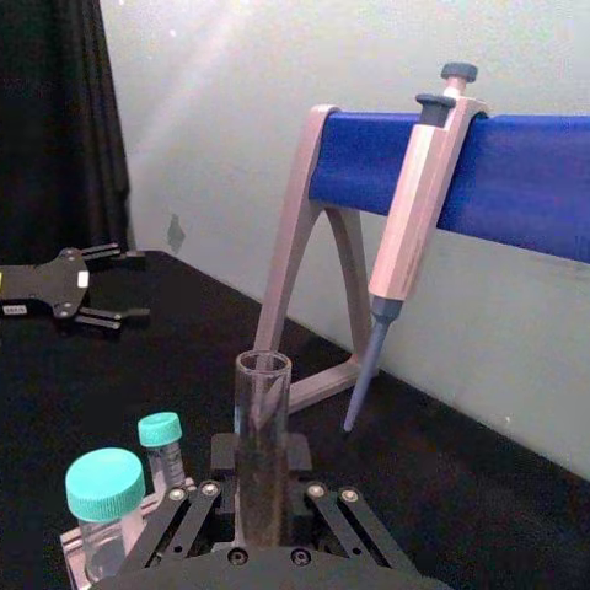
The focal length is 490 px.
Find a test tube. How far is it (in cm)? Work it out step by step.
Position in the image: (255, 454)
Opposite edges: (236, 447), (285, 449)
Span in pixels = √((285 - 236)² + (449 - 447)²) = 49 px
True span ≈ 1.4 cm
Depth = focal length · true span / span in pixels = 490 · 1.4 / 49 = 14.0 cm
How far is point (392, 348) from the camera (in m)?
0.510
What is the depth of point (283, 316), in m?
0.418
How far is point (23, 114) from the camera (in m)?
0.916
